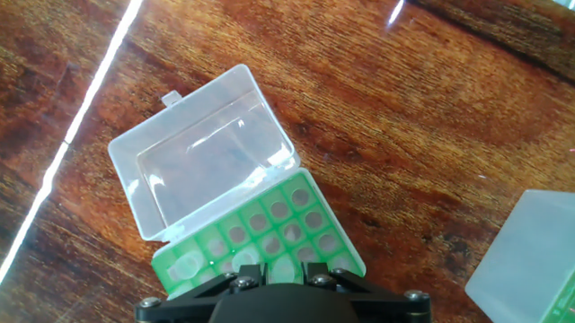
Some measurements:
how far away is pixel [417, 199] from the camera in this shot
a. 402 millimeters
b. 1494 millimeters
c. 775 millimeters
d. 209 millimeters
a
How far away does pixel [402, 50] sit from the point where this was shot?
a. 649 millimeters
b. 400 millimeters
b
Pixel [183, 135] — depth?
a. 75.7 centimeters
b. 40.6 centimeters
b
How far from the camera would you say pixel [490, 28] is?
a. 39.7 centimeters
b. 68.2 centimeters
a
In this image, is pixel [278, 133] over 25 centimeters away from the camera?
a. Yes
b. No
a
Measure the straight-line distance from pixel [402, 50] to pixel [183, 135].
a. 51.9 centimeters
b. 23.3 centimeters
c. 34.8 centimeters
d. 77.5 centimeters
b
